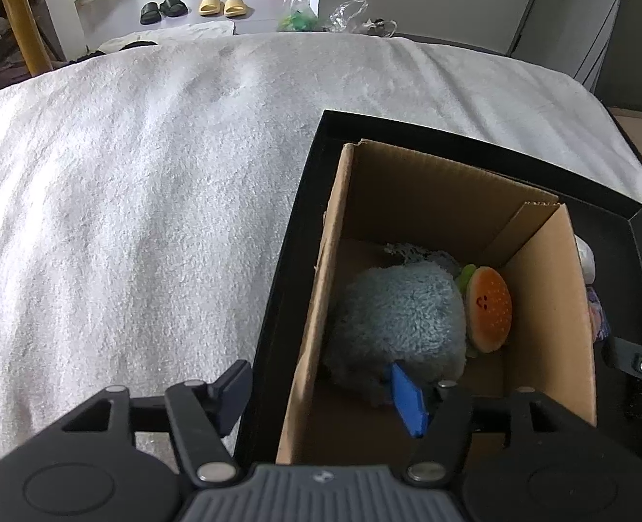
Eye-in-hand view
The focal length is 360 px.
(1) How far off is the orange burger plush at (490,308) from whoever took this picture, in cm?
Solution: 20.4
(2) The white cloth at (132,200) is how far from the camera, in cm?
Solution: 28.6
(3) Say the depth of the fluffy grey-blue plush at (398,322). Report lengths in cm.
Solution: 15.3
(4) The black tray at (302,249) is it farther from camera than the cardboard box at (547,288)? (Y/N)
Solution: Y
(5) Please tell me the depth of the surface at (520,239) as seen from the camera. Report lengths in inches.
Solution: 8.7
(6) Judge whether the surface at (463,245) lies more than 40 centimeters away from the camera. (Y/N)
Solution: N
